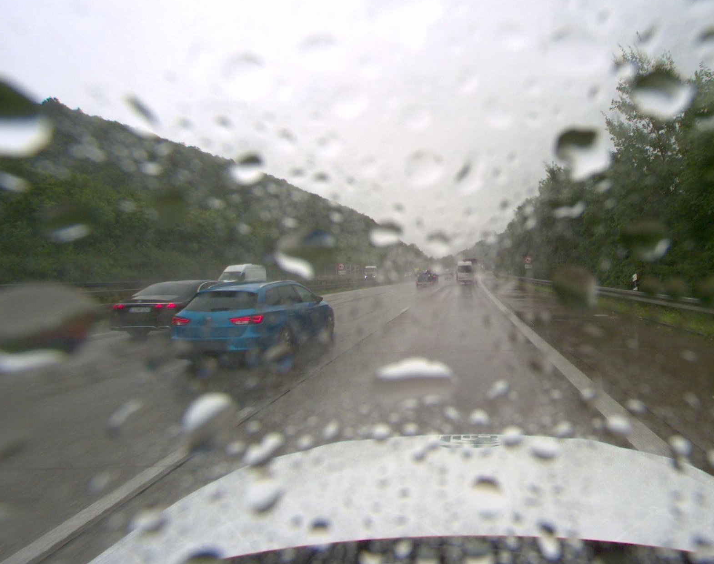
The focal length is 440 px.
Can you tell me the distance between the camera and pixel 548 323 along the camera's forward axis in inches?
1590

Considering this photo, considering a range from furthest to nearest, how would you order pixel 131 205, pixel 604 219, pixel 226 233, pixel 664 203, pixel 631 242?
pixel 226 233 → pixel 131 205 → pixel 604 219 → pixel 631 242 → pixel 664 203

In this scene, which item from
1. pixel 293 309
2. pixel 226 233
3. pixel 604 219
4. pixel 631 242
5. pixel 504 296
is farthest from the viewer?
pixel 226 233

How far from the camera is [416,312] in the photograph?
1641 centimetres

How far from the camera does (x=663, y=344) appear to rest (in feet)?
24.9

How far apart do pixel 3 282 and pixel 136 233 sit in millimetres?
33874

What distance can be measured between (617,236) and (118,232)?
2084 inches

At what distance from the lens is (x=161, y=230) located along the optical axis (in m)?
62.4

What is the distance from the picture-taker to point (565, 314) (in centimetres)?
4007

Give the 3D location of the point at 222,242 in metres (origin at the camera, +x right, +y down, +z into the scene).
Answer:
(-20.10, -6.22, 76.14)

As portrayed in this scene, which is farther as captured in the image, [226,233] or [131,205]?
[226,233]

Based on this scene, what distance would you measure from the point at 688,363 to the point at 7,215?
52.0 m

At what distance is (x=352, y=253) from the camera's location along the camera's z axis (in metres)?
46.3

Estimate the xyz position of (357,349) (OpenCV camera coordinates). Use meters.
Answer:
(0.09, 1.29, 8.82)

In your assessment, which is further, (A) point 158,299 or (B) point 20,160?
(B) point 20,160

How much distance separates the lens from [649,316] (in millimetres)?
11143

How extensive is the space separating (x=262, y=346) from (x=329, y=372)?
3.66 feet

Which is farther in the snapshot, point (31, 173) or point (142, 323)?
point (31, 173)

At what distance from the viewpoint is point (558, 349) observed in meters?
7.60

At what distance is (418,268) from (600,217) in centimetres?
1970

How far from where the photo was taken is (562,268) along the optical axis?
40.2 m

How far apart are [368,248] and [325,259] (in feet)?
14.3

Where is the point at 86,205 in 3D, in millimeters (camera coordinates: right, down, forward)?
(-25606, -7527, 50391)
